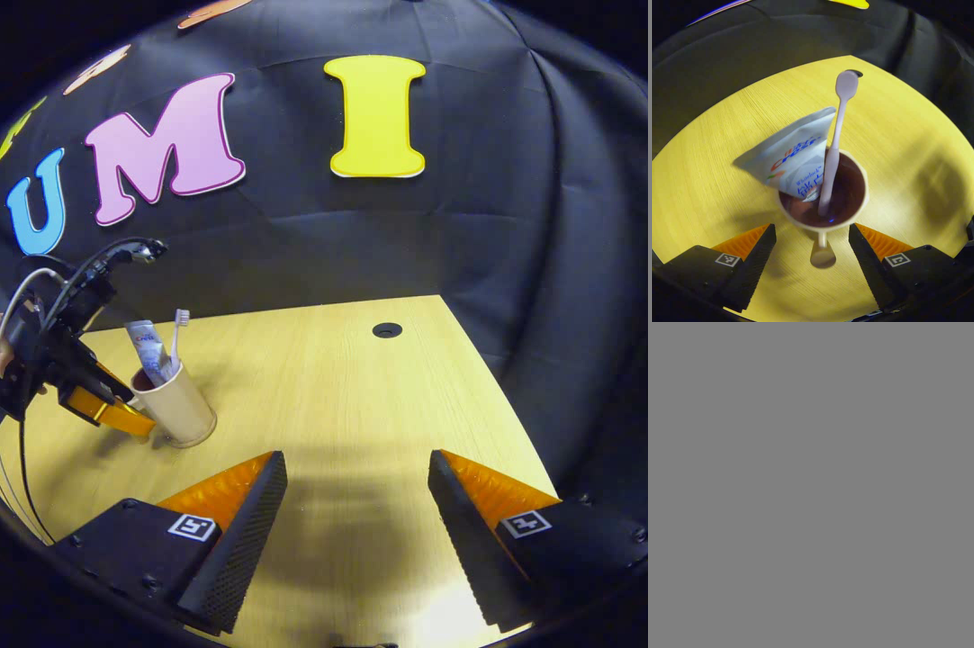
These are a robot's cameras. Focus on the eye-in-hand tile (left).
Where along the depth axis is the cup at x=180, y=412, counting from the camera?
12.2 inches
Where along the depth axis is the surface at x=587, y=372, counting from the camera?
15.2 inches
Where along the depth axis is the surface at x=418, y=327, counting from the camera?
19.9 inches
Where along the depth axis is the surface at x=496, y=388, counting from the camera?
13.1 inches
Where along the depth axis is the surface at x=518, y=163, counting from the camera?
14.7 inches
